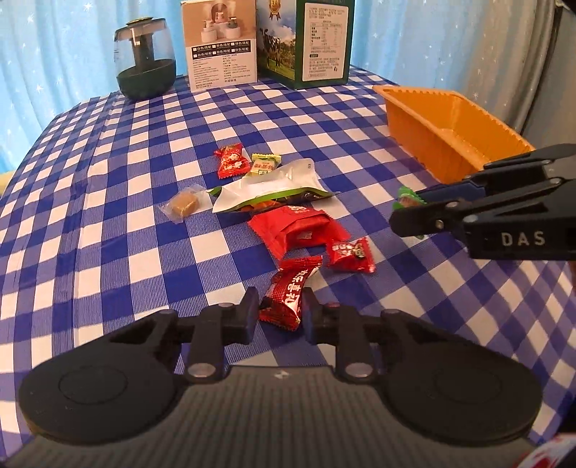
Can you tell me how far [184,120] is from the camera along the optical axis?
1.149ft

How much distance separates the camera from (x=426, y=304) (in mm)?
176

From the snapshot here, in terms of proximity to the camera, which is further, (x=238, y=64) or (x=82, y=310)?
(x=238, y=64)

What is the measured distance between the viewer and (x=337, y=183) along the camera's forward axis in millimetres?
266

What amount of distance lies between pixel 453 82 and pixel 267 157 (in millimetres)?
1012

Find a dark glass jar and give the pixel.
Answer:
(146, 68)

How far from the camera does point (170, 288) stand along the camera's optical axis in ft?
0.594

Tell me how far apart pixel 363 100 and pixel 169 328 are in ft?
1.496

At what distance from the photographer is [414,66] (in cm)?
72.3

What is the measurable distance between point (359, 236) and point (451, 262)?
0.090 metres

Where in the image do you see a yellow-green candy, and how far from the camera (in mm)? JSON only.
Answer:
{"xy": [265, 164], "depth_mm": 265}

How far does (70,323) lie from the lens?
149mm

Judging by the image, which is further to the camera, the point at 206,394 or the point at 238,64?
the point at 238,64

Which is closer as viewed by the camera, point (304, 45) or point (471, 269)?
point (471, 269)

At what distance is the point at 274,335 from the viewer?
0.532 ft

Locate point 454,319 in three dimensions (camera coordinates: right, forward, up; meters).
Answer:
(0.133, 0.166, -0.069)

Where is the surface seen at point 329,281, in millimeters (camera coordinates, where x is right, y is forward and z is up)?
(34, 190, -37)

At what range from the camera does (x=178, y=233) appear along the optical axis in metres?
0.216

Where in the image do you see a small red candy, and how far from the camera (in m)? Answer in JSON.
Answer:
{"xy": [349, 254], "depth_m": 0.186}

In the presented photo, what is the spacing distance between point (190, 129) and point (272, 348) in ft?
0.977

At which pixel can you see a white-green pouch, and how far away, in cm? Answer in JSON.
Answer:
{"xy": [270, 187], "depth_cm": 22.8}

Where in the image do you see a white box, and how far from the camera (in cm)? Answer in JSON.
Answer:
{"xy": [220, 43], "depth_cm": 38.9}

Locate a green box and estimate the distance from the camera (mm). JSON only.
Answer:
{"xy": [313, 40], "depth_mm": 376}
